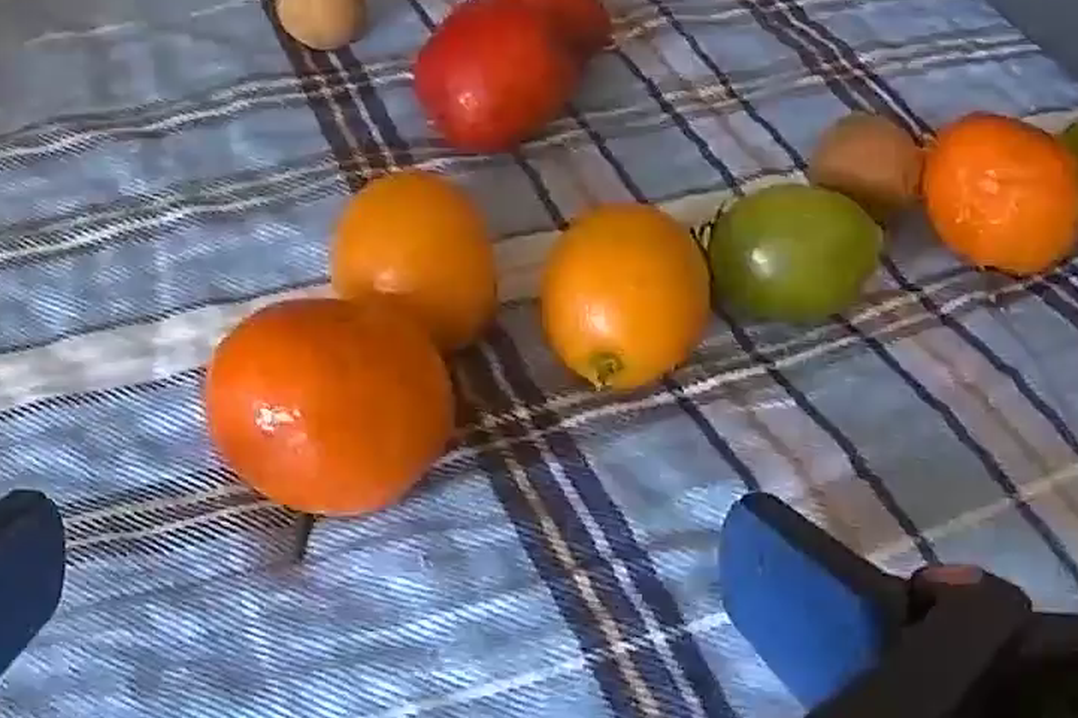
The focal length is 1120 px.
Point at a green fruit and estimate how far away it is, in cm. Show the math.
Location: (790, 250)
Edge pixels: (790, 319), (798, 184)
Span in pixels = sqrt((798 - 790)^2 + (319 - 184)^2) = 135 px
Real span ≈ 2.6 cm
Depth = focal length * real span / span in pixels = 1120 * 2.6 / 135 = 21.6 cm
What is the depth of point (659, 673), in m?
0.15
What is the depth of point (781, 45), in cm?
28.3
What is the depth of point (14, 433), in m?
0.20
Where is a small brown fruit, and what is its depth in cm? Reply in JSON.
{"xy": [318, 0], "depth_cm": 28.2}
